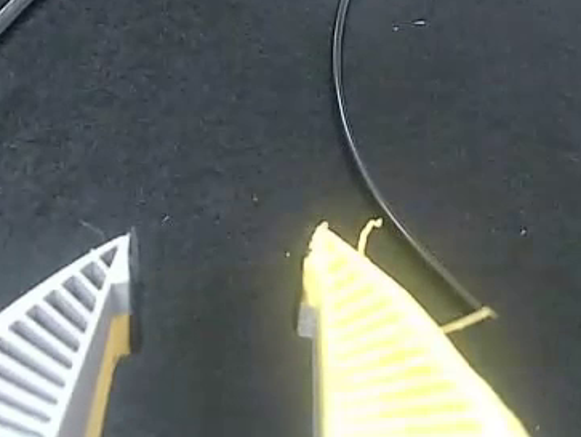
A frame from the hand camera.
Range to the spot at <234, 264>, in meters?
~0.202m

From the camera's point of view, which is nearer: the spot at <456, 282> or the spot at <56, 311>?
The spot at <56, 311>

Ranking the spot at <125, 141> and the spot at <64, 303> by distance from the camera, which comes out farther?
The spot at <125, 141>

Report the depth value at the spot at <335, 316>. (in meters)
~0.112m

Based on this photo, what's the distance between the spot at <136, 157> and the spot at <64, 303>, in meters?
~0.102m

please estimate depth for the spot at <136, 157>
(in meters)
~0.206m

